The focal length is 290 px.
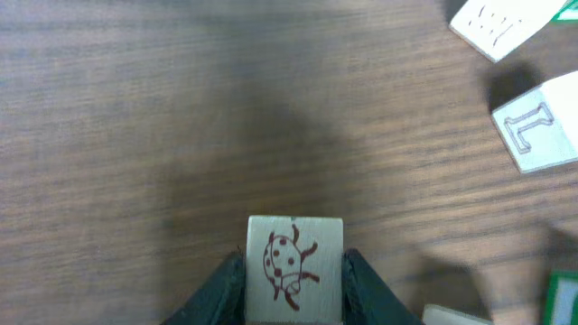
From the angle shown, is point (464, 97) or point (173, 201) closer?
point (173, 201)

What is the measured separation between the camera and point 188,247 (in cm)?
11.7

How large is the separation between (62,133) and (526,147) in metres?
0.201

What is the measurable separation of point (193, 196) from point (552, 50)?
0.636 feet

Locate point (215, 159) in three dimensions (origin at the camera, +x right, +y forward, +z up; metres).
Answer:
(-0.033, 0.126, 0.002)

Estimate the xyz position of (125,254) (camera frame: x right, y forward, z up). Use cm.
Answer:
(-6.6, 11.5, -3.6)

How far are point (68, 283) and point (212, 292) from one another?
83 millimetres

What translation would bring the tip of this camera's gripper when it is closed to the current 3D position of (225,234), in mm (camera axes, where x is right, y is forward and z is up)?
(-26, 24, 5)

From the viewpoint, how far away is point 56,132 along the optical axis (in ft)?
0.410

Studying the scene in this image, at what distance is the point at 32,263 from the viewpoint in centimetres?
11.2

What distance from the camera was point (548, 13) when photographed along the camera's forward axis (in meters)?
0.121

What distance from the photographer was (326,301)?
8.6 centimetres

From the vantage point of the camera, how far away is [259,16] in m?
0.145

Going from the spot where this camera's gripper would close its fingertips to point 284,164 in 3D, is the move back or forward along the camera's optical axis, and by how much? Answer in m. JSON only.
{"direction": "forward", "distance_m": 0.033}

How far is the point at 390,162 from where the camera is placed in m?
0.131

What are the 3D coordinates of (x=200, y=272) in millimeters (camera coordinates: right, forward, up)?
(-36, 115, -43)

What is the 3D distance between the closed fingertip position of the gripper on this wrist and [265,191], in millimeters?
38

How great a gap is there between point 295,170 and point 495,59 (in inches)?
4.55

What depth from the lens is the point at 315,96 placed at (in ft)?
0.449

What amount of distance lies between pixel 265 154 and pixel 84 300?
9.0cm

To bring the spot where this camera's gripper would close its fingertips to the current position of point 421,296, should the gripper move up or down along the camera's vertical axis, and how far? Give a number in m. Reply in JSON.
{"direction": "down", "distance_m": 0.021}

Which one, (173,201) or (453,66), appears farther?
(453,66)

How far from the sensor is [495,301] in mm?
120

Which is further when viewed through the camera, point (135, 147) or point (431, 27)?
point (431, 27)

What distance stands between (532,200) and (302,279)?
116mm
